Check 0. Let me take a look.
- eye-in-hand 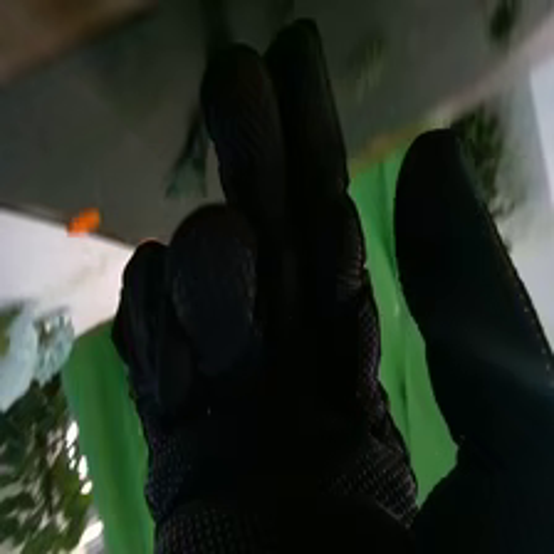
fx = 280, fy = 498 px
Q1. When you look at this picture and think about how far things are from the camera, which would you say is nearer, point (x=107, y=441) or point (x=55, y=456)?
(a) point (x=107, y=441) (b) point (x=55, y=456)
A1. a

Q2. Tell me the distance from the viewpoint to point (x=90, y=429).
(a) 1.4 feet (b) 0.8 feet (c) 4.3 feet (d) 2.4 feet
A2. c

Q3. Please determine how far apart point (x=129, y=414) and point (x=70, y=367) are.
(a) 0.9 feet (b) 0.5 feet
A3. a

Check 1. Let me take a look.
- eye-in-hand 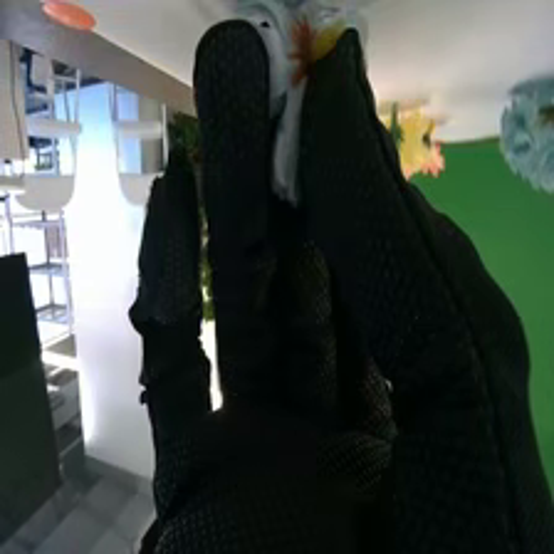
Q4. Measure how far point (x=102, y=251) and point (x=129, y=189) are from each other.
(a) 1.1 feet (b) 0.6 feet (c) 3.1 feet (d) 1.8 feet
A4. d

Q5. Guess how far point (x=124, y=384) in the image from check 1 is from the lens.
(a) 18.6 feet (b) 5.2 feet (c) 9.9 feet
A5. c

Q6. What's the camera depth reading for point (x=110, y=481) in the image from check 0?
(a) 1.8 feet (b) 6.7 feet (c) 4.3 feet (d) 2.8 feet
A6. c

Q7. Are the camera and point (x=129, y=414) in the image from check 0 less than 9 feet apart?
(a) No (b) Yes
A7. b

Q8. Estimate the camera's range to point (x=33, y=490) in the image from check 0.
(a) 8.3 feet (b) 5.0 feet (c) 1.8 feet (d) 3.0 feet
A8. a

